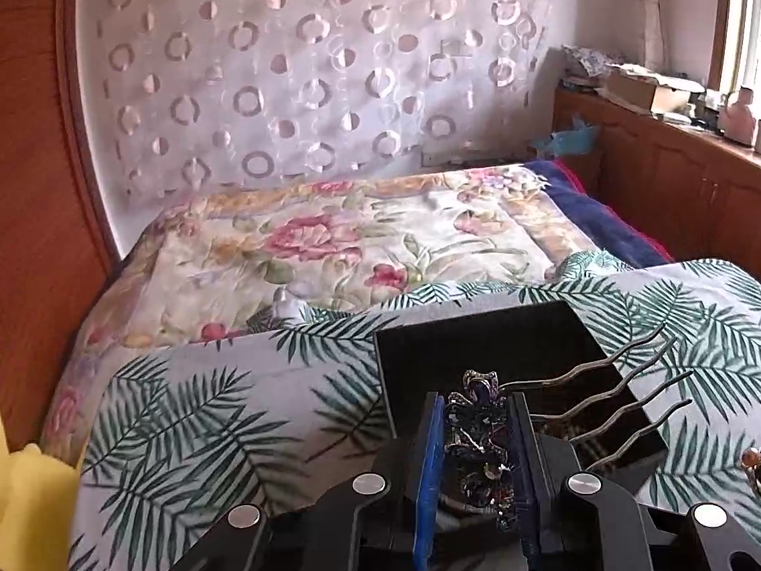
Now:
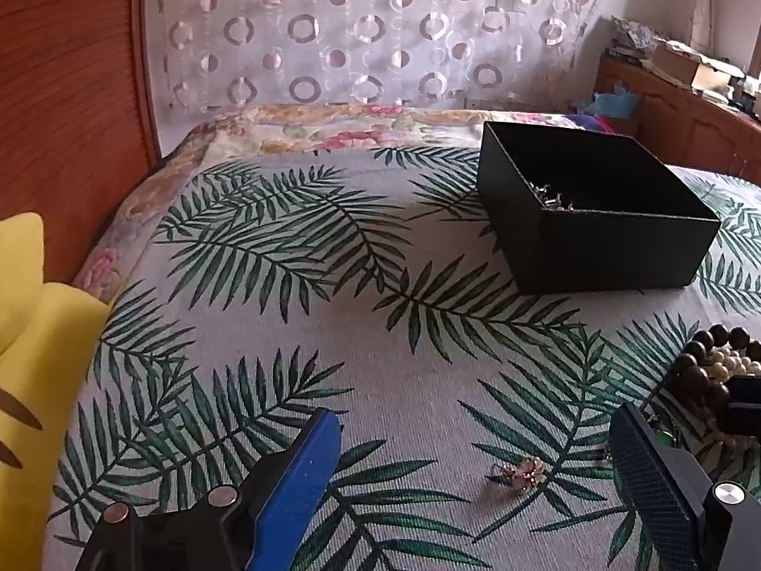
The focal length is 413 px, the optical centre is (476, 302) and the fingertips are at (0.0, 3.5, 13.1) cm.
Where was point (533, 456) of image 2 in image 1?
out of view
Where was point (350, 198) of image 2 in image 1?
[250, 426]
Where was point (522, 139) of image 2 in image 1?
[425, 336]
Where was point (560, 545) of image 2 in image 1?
out of view
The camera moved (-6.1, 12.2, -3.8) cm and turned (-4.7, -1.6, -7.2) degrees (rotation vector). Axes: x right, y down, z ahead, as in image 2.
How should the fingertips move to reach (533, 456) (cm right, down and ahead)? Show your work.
Match in image 1: out of view, so can't triangulate
Estimated depth ≈ 16.0 cm
Right of the camera ≈ 2.3 cm
Down from the camera ≈ 6.3 cm
From the fingertips = (right, down, depth) - fingertips = (2.3, 6.3, 16.0) - (0.0, 3.5, 13.1) = (2.3, 2.8, 2.9) cm
Is that point where the fingertips would close? no
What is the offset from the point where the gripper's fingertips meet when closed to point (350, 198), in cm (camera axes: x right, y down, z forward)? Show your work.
Match in image 1: (250, 426)
Lens distortion: too large to triangulate
Estimated depth ≈ 28.9 cm
Right of the camera ≈ -9.3 cm
Down from the camera ≈ -7.8 cm
From the fingertips = (right, down, depth) - fingertips = (-9.3, -7.8, 28.9) - (0.0, 3.5, 13.1) = (-9.3, -11.3, 15.8) cm
Is that point where the fingertips would close? no
